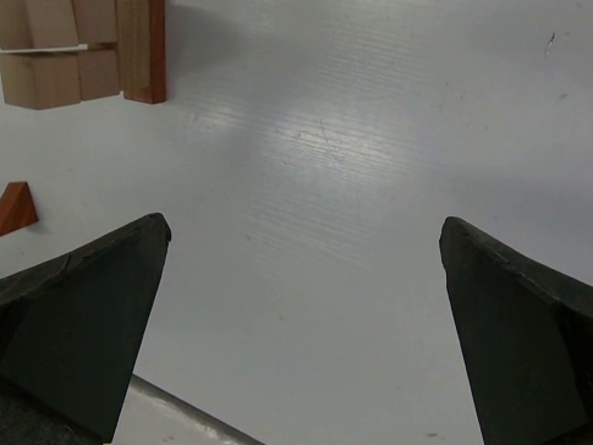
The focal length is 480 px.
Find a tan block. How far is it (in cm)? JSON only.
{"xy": [38, 80], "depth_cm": 26.8}
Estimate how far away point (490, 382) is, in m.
0.10
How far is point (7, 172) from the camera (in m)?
0.47
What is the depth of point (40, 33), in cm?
26.3
